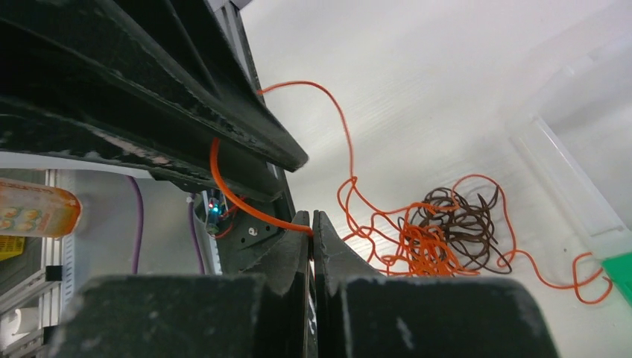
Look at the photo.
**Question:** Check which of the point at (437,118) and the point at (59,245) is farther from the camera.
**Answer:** the point at (59,245)

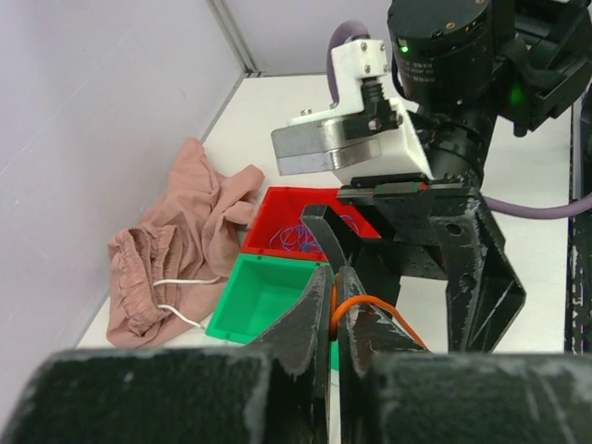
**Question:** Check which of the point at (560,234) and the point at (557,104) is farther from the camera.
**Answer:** the point at (560,234)

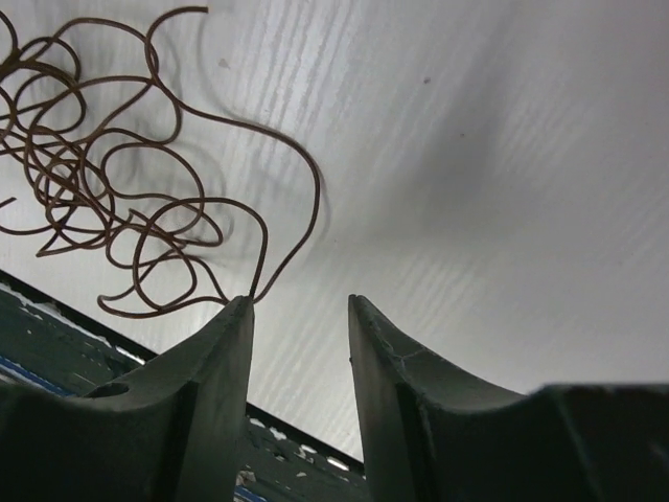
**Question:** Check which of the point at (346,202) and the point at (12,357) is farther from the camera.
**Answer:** the point at (12,357)

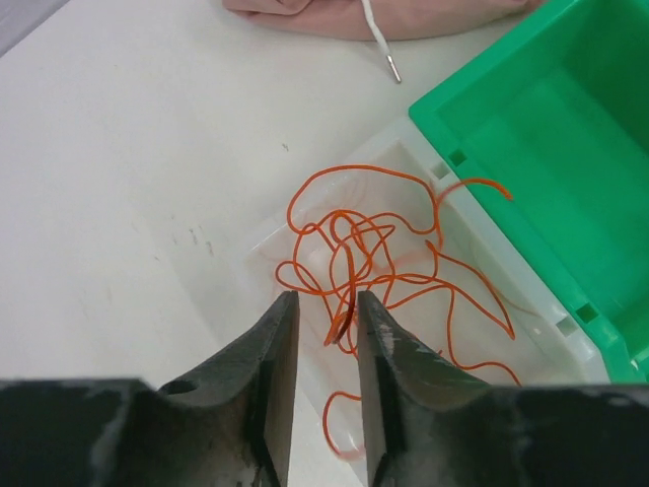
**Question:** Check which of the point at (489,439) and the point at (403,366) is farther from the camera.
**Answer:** the point at (403,366)

